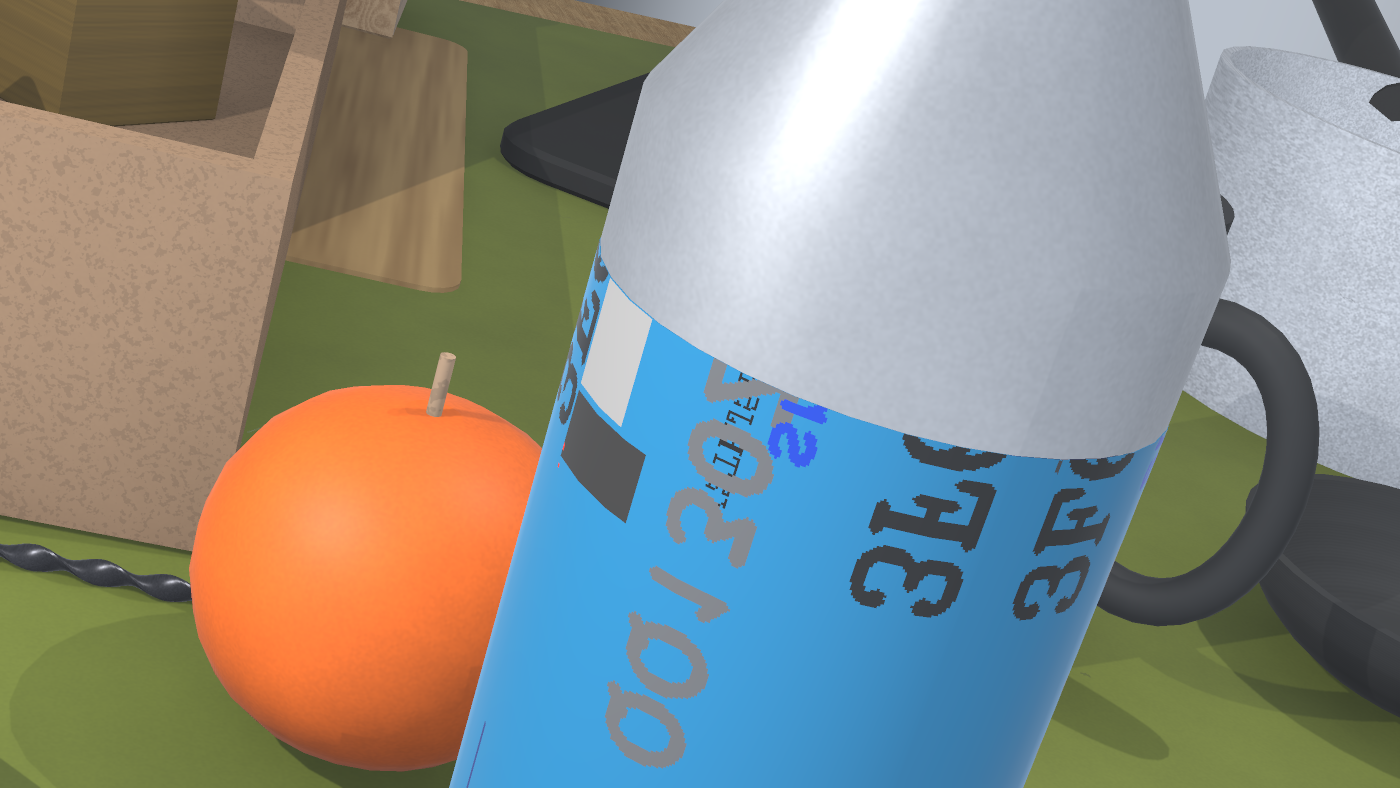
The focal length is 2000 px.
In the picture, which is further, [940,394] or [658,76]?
[658,76]

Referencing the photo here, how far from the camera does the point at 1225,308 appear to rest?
0.39 metres

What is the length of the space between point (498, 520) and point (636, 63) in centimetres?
54.9

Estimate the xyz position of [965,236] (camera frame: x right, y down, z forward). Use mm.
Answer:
(26, -16, 197)

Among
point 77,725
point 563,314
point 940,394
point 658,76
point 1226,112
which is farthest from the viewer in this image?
point 1226,112

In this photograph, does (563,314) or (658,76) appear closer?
(658,76)

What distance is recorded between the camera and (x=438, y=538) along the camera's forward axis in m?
0.30

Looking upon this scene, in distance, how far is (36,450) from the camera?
0.36 metres

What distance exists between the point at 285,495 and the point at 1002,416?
13.5 centimetres

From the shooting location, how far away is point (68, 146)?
0.34 meters

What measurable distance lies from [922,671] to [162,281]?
18.5cm

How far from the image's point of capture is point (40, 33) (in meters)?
0.55

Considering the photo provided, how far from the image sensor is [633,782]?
0.23 m

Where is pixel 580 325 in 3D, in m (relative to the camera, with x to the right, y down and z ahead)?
(-0.014, -0.008, 0.232)

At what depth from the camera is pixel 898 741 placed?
0.22m

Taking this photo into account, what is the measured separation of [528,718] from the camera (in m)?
0.23

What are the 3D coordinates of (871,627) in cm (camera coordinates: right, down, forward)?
(1.8, 2.5, 21.3)

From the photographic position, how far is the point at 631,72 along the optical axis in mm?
813

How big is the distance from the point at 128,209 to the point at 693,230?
0.17 metres

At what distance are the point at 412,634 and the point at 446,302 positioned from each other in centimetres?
23.8

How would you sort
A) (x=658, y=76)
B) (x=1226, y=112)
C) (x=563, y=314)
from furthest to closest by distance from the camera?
(x=1226, y=112), (x=563, y=314), (x=658, y=76)

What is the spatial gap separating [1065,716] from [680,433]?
8.71 inches
